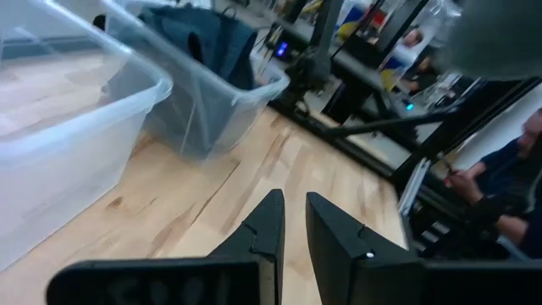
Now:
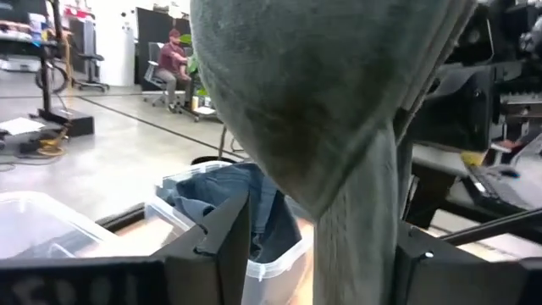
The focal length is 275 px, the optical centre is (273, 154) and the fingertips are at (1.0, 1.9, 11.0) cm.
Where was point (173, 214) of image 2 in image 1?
[149, 31]
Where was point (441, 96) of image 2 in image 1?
out of view
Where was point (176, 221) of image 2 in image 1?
[153, 39]
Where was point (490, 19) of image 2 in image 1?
out of view
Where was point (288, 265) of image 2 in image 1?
[256, 99]
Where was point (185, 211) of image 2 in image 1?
[164, 31]
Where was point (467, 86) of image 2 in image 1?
out of view
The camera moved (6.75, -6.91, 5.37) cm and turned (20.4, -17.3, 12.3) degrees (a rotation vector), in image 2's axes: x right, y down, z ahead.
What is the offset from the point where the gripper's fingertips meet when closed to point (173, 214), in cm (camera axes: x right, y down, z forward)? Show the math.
Match in image 1: (149, 31)
Lens distortion: small
With the camera's turn undone = (149, 31) rotated by (-20.4, 17.3, -12.3) degrees = (235, 158)
Parallax in x = 235 − 173 = 62 px
Pixels from centre = 235 − 273 = -38 px
Depth = (focal length × move right − pixels from centre × move ahead) / parallax = (275 × 6.75 − (-38) × 5.37) / 62 = (1856.25 − (-204.06)) / 62 = 2060.31 / 62 = 33.2 cm
Right of the camera = (x − centre x) × depth / focal length = (173 − 273) × 33.2 / 275 = -12.1 cm
Down from the camera = (y − centre y) × depth / focal length = (214 − 154) × 33.2 / 275 = 7.2 cm
Offset = (right, down, depth) − fingertips = (-12.1, 7.2, 33.2) − (1.0, 1.9, 11.0) = (-13.1, 5.3, 22.2) cm
Between the fingers? no
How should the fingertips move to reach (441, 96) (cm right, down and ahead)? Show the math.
Match in image 1: out of view, so can't triangulate
Depth ≈ 19.3 cm
Right of the camera ≈ 11.9 cm
Down from the camera ≈ -4.2 cm
Offset = (right, down, depth) − fingertips = (11.9, -4.2, 19.3) − (1.0, 1.9, 11.0) = (10.9, -6.1, 8.3) cm
Between the fingers? no
